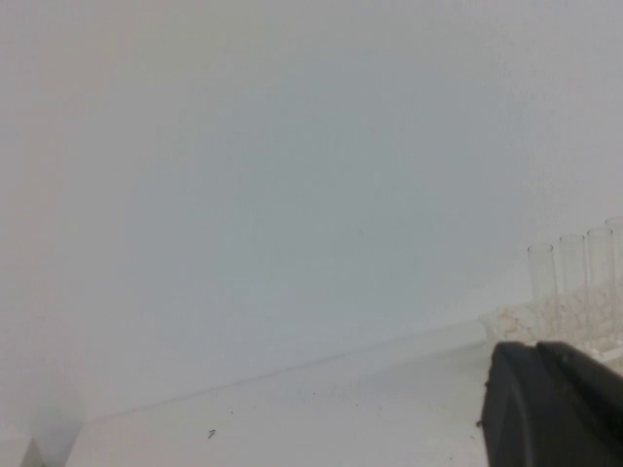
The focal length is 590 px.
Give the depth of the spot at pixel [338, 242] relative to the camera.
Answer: 57.6 centimetres
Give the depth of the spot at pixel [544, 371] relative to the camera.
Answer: 9.8 centimetres
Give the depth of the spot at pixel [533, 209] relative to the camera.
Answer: 60.4 centimetres
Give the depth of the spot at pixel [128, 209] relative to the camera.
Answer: 53.3 centimetres
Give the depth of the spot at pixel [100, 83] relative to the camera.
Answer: 50.0 centimetres
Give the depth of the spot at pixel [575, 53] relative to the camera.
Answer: 56.6 centimetres
